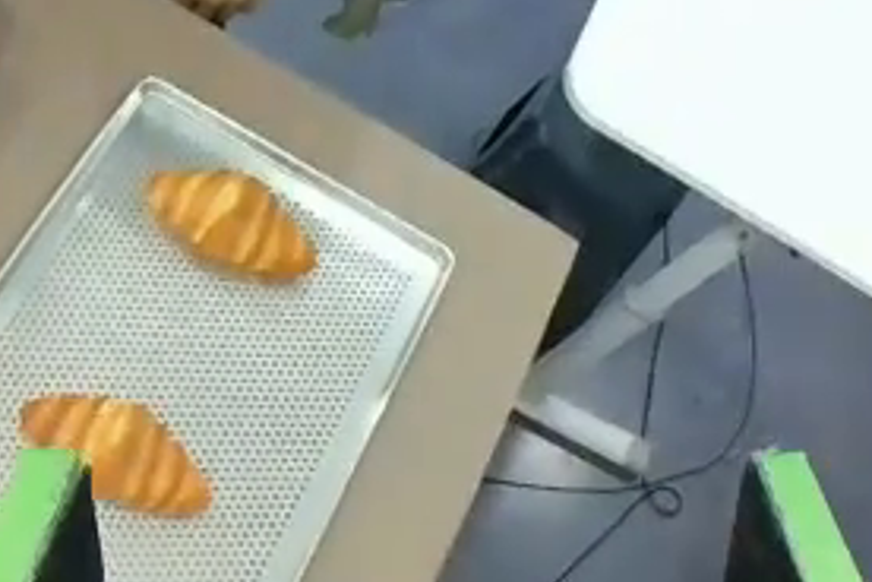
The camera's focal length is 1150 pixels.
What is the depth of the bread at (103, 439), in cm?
81.6
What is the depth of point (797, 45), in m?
1.24
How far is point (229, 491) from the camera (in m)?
0.81
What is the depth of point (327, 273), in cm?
92.7
